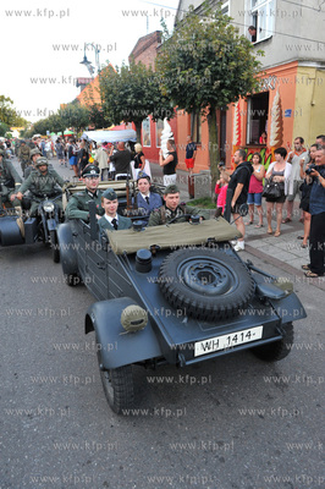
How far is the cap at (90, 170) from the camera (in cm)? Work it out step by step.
Endpoints: (82, 172), (99, 172)
Physical size ≈ 21.8 cm
Size in the image = 99 − 82 = 17 px
Focal length ≈ 330 px
Depth = focal length × physical size ÷ size in the image = 330 × 21.8 ÷ 17 = 423.2 cm
